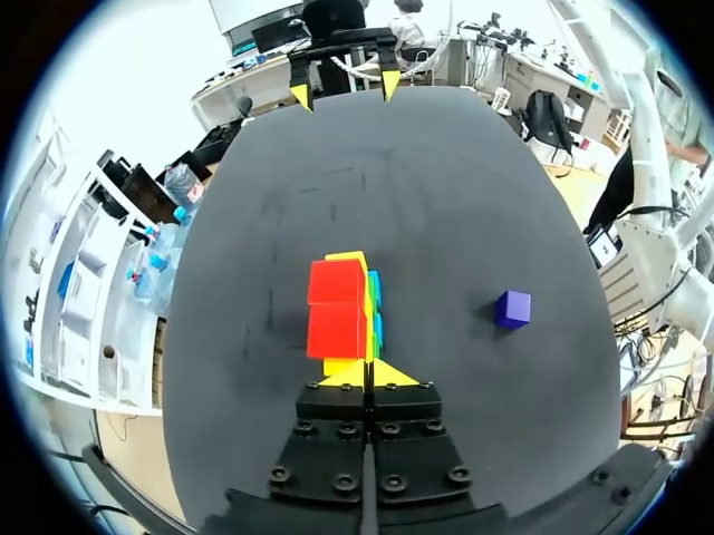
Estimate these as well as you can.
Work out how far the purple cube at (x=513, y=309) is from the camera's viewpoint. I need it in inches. 7.9in or so.
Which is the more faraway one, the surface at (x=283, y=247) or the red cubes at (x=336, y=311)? Farther: the surface at (x=283, y=247)
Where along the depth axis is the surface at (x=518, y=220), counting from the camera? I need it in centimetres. It's about 27.8cm away.
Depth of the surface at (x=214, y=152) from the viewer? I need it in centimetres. Estimated at 171.6cm.
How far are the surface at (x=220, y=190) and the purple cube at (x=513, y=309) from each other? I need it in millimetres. My estimate is 530mm.
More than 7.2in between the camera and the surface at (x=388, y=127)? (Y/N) Y.
